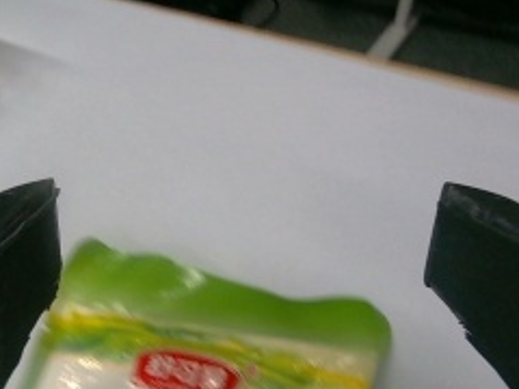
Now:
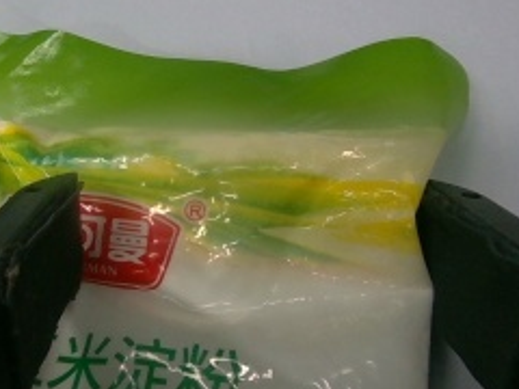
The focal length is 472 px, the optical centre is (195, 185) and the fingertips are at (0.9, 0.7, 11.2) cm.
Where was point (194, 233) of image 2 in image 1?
[249, 383]
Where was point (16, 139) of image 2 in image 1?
[134, 324]
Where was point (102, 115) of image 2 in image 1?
[189, 314]
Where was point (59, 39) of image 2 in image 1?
[161, 260]
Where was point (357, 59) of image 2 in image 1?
[332, 306]
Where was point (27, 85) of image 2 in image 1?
[142, 289]
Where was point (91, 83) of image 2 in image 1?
[179, 294]
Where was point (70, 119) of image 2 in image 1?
[171, 314]
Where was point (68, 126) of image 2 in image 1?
[170, 318]
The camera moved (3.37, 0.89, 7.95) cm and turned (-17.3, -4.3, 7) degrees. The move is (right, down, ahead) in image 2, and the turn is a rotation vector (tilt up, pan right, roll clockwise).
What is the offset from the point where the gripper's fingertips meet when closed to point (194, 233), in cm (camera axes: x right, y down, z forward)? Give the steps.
Same point in image 1: (249, 383)
Lens distortion: small
Without the rotation = (249, 383) rotated by (17.3, 4.3, -7) degrees = (294, 222)
Disparity in x = 294 − 194 = 100 px
Pixels from centre = 294 − 195 = 99 px
Depth = (focal length × move right − pixels from centre × move ahead) ÷ disparity = (472 × 3.37 − 99 × 7.95) ÷ 100 = (1590.64 − 787.05) ÷ 100 = 803.59 ÷ 100 = 8.0 cm
Right of the camera = (x − centre x) × depth ÷ focal length = (194 − 195) × 8.0 ÷ 472 = 0.0 cm
Down from the camera = (y − centre y) × depth ÷ focal length = (233 − 185) × 8.0 ÷ 472 = 0.8 cm
Offset = (right, down, depth) − fingertips = (0.0, 0.8, 8.0) − (0.9, 0.7, 11.2) = (-0.9, 0.1, -3.2) cm
Would closing now pinch that exact spot? maybe
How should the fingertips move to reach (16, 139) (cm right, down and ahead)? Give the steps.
Same point in image 1: (134, 324)
Lens distortion: small
Without the rotation = (134, 324) rotated by (17.3, 4.3, -7) degrees = (180, 181)
Disparity in x = 180 − 16 = 164 px
Pixels from centre = 180 − 195 = -15 px
Depth = (focal length × move right − pixels from centre × move ahead) ÷ disparity = (472 × 3.37 − (-15) × 7.95) ÷ 164 = (1590.64 − (-119.25)) ÷ 164 = 1709.89 ÷ 164 = 10.4 cm
Right of the camera = (x − centre x) × depth ÷ focal length = (16 − 195) × 10.4 ÷ 472 = -3.9 cm
Down from the camera = (y − centre y) × depth ÷ focal length = (139 − 185) × 10.4 ÷ 472 = -1.0 cm
Offset = (right, down, depth) − fingertips = (-3.9, -1.0, 10.4) − (0.9, 0.7, 11.2) = (-4.8, -1.7, -0.8) cm
Would closing now pinch that exact spot? no
